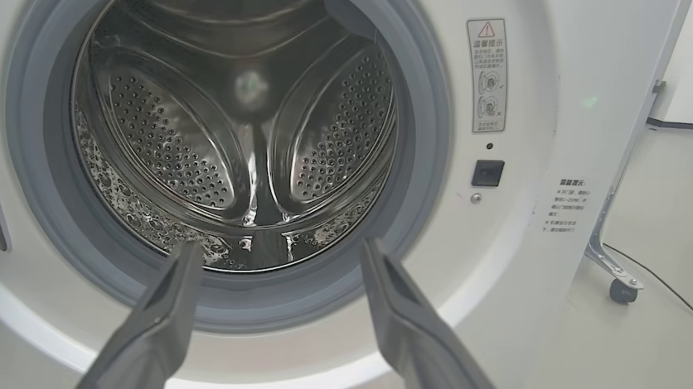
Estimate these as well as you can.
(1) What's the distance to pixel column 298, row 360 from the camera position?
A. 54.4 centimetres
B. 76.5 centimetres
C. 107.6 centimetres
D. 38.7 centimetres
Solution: D. 38.7 centimetres
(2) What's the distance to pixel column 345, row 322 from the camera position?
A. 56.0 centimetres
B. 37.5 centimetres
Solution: B. 37.5 centimetres
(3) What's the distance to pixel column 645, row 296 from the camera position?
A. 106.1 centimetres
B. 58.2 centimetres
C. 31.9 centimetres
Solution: A. 106.1 centimetres
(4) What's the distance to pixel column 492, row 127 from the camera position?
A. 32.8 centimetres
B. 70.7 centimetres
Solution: A. 32.8 centimetres
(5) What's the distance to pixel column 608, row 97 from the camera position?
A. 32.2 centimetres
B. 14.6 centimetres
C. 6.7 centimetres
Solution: A. 32.2 centimetres
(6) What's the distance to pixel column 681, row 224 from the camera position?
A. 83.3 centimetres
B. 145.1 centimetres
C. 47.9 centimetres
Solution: B. 145.1 centimetres
